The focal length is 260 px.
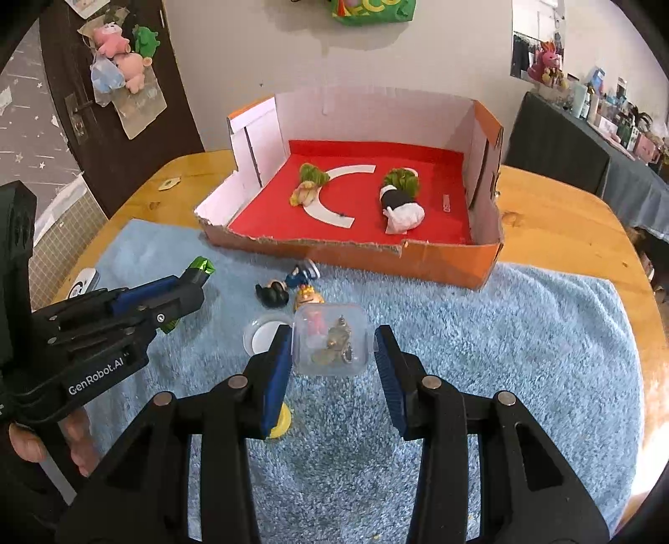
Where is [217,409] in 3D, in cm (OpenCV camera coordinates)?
(-3.4, 4.1, 6.2)

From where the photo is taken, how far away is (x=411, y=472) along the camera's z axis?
4.50 inches

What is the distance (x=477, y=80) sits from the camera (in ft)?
2.583

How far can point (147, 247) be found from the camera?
284mm

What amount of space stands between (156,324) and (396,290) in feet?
0.565

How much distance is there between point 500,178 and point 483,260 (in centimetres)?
23.8

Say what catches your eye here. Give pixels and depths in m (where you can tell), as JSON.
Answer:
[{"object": "red floor", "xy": [413, 234]}, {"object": "round clear lid", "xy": [264, 335]}, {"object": "towel", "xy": [502, 347], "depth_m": 0.157}, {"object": "yellow disc", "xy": [280, 421]}, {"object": "small clear plastic box", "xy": [330, 345]}]

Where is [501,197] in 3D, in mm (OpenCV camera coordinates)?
(221, -94, 277)

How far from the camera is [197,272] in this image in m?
0.154

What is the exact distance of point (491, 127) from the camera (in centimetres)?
17.2

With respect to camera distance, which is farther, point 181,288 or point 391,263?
point 391,263

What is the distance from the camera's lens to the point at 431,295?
19.3 centimetres

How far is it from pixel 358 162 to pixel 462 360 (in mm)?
281

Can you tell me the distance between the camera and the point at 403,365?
8.6cm

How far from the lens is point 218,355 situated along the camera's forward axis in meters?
0.180

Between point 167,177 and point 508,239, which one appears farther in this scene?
point 167,177

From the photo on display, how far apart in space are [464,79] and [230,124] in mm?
1135

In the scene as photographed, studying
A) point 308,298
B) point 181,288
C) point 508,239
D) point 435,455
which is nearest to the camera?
point 435,455
